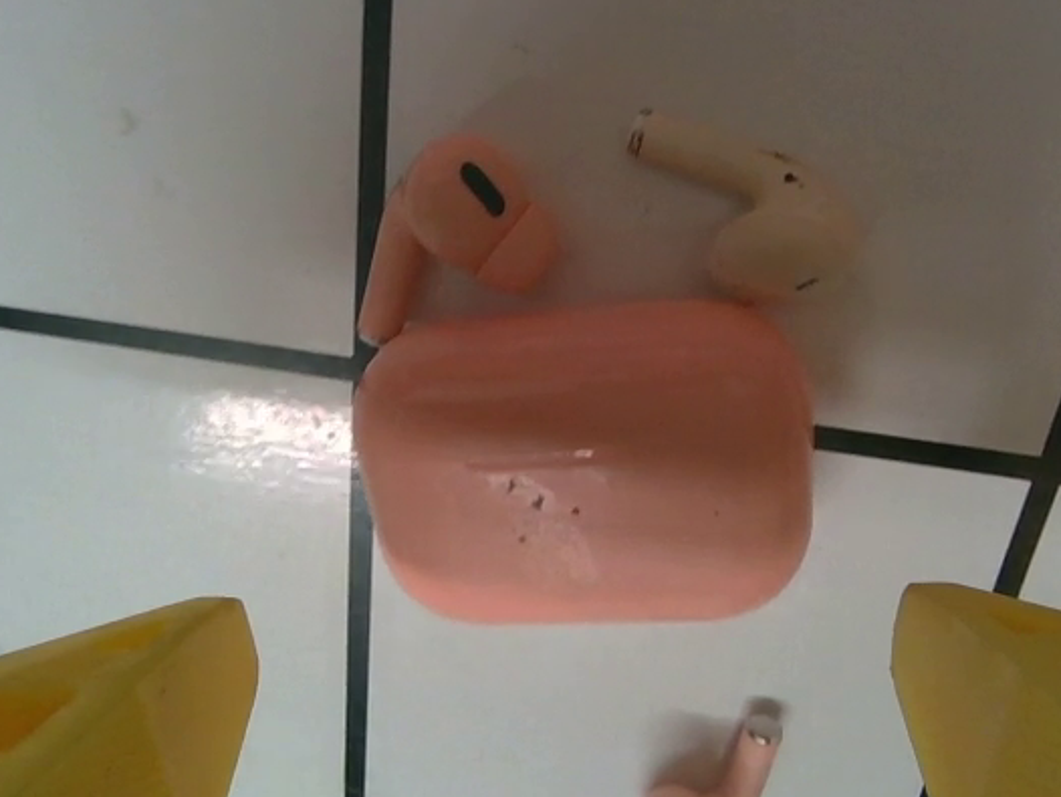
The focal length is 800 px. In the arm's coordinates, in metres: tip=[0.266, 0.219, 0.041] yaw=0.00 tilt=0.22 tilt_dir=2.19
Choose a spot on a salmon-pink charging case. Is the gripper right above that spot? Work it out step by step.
Salmon-pink charging case: at (585, 463)
Going straight down, the gripper lands at: (580, 577)
Offset right in the picture: about 0.001 m
Offset up in the picture: about 0.016 m
Picture right, in the arm's axes = (cos(yaw), sin(yaw)) = (cos(0.00), sin(0.00)) = (1.000, 0.000)
Picture up, in the arm's axes = (-sin(yaw), cos(yaw)) = (0.000, 1.000)
Move = offset right * picture right + offset up * picture up = 0.001 * (1.000, 0.000) + 0.016 * (0.000, 1.000) = (0.001, 0.016) m
Goal = tip + move = (0.266, 0.219) + (0.001, 0.016) = (0.267, 0.235) m
Length of the move = sqrt(0.001^2 + 0.016^2) = 0.016 m
Lined up (within 0.02 m)? 0.016 < 0.02, so yes
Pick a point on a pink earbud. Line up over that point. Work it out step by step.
Pink earbud: at (464, 231)
Going straight down, the gripper lands at: (580, 577)
Offset right in the picture: about -0.014 m
Offset up in the picture: about 0.044 m
Picture right, in the arm's axes = (cos(yaw), sin(yaw)) = (cos(0.00), sin(0.00)) = (1.000, 0.000)
Picture up, in the arm's axes = (-sin(yaw), cos(yaw)) = (0.000, 1.000)
Move = offset right * picture right + offset up * picture up = -0.014 * (1.000, 0.000) + 0.044 * (0.000, 1.000) = (-0.014, 0.044) m
Goal = tip + move = (0.266, 0.219) + (-0.014, 0.044) = (0.252, 0.263) m
Length of the move = sqrt((-0.014)^2 + 0.044^2) = 0.046 m
Lined up before moving (within 0.02 m)? 0.046 >= 0.02, so no
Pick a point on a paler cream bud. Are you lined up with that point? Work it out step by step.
Paler cream bud: at (755, 214)
Going straight down, the gripper lands at: (580, 577)
Offset right in the picture: about 0.022 m
Offset up in the picture: about 0.045 m
Picture right, in the arm's axes = (cos(yaw), sin(yaw)) = (cos(0.00), sin(0.00)) = (1.000, 0.000)
Picture up, in the arm's axes = (-sin(yaw), cos(yaw)) = (0.000, 1.000)
Move = offset right * picture right + offset up * picture up = 0.022 * (1.000, 0.000) + 0.045 * (0.000, 1.000) = (0.022, 0.045) m
Goal = tip + move = (0.266, 0.219) + (0.022, 0.045) = (0.288, 0.264) m
Length of the move = sqrt(0.022^2 + 0.045^2) = 0.050 m
Lined up (within 0.02 m)? 0.050 >= 0.02, so no
